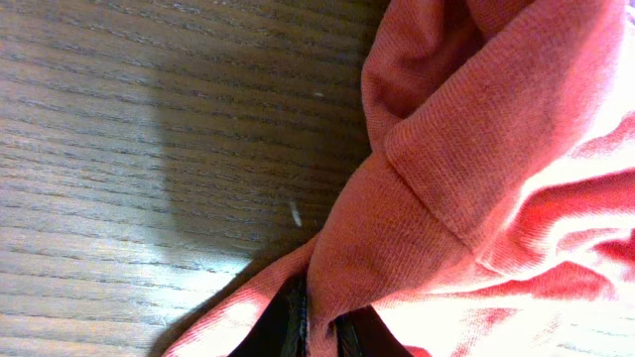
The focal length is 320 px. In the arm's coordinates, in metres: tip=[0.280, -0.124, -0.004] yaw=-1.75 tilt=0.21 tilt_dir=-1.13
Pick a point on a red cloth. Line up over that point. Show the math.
Red cloth: pixel (474, 238)
Where the gripper would land: (316, 293)
Error right in the image ≈ 0.036 m
Error up in the image ≈ 0.024 m
Image right, in the arm's axes = (cos(yaw), sin(yaw)) = (cos(-1.75), sin(-1.75)) = (-0.178, -0.984)
Image up, in the arm's axes = (-sin(yaw), cos(yaw)) = (0.984, -0.178)
Move = error right × image right + error up × image up = 0.036 × (-0.178, -0.984) + 0.024 × (0.984, -0.178) = (0.017, -0.040) m
New position = tip + move = (0.280, -0.124) + (0.017, -0.040) = (0.297, -0.164) m
Length of the move = √(0.017² + (-0.040)²) = 0.043 m
Lined up to begin with (within 0.02 m)? 0.043 ≥ 0.02, so no
